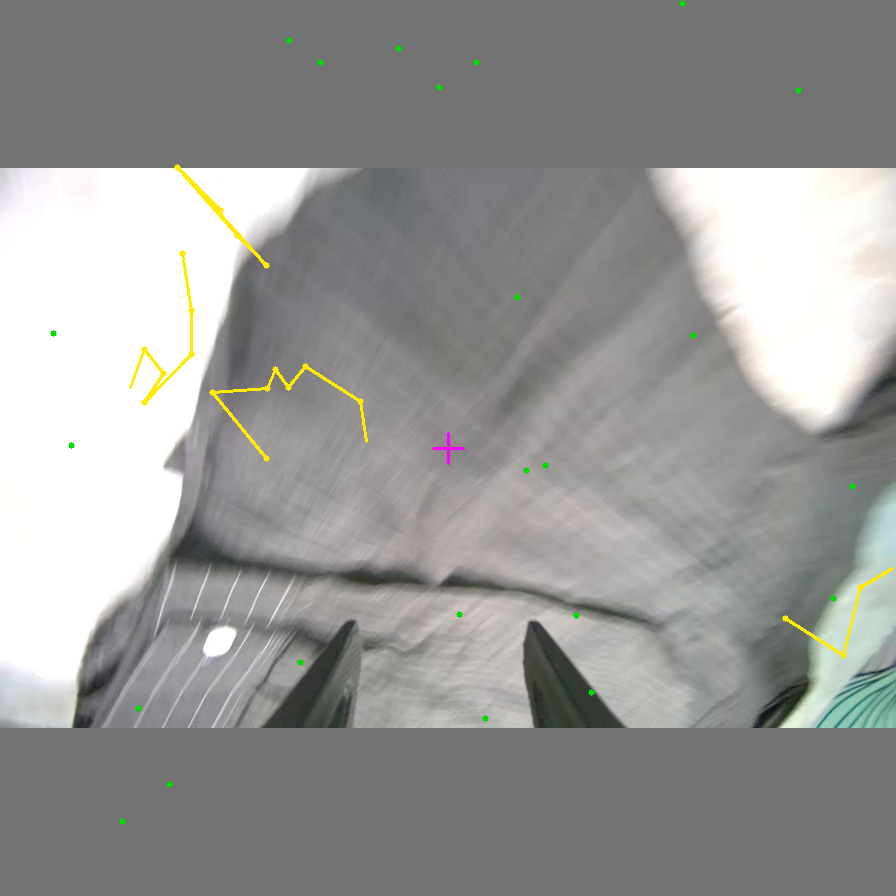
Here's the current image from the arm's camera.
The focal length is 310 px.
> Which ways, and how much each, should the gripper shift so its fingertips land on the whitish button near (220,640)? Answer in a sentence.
I'd say 11.8 centimeters left, 7.1 centimeters down and 4.9 centimeters forward.
